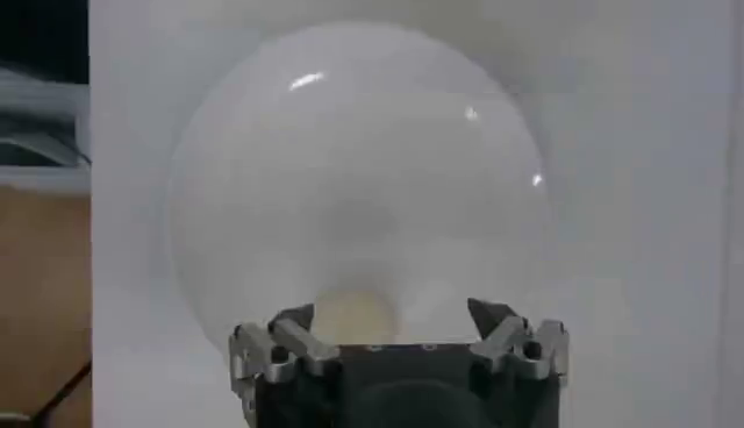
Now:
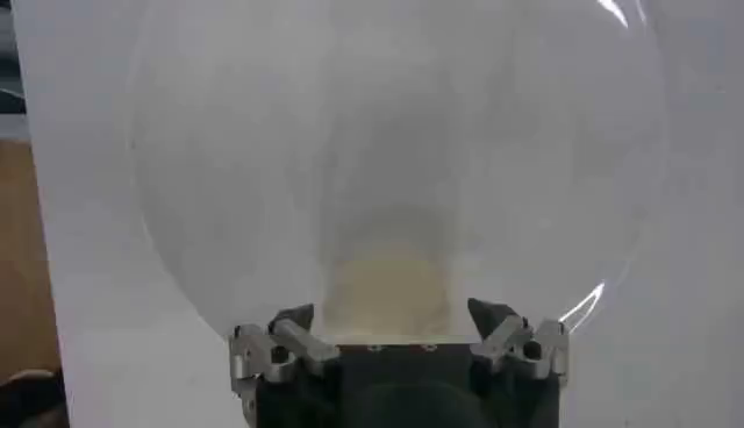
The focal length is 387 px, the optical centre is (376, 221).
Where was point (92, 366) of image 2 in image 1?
[116, 380]
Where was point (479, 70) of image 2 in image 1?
[419, 158]
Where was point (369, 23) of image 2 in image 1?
[339, 127]
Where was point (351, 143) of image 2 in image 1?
[326, 210]
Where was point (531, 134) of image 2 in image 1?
[459, 204]
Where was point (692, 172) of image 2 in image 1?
[581, 232]
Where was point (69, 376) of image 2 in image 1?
[97, 388]
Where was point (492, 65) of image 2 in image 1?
[428, 155]
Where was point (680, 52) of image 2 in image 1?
[565, 147]
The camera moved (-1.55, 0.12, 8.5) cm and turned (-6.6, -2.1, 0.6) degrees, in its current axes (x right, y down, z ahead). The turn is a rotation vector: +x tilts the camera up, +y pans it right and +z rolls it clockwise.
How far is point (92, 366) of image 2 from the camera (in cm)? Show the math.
Match in image 1: (116, 380)
Lens distortion: small
With the camera's turn undone = (116, 380) rotated by (6.6, 2.1, -0.6) degrees = (147, 330)
Parallax in x = 147 − 92 = 55 px
Pixels from centre = 147 − 376 = -229 px
Depth = (focal length × move right − pixels from centre × move ahead) / parallax = (387 × (-1.55) − (-229) × 8.5) / 55 = (-599.85 − (-1946.5)) / 55 = 1346.65 / 55 = 24.5 cm
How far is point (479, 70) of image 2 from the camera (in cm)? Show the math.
Match in image 1: (419, 158)
Lens distortion: small
With the camera's turn undone = (419, 158) rotated by (6.6, 2.1, -0.6) degrees = (434, 110)
Parallax in x = 434 − 479 = -45 px
Pixels from centre = 434 − 376 = 58 px
Depth = (focal length × move right − pixels from centre × move ahead) / parallax = (387 × (-1.55) − 58 × 8.5) / (-45) = (-599.85 − 493) / (-45) = -1092.85 / (-45) = 24.3 cm
